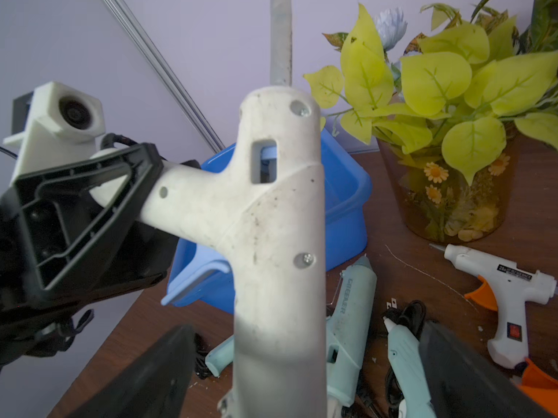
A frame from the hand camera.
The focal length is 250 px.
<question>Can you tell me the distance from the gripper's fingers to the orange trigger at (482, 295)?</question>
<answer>0.282 meters</answer>
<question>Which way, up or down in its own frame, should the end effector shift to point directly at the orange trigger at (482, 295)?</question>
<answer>down</answer>
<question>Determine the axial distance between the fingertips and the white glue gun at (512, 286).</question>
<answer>0.139 meters</answer>
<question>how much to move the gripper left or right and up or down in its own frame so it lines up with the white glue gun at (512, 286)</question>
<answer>right by 0.224 meters, down by 0.108 meters</answer>
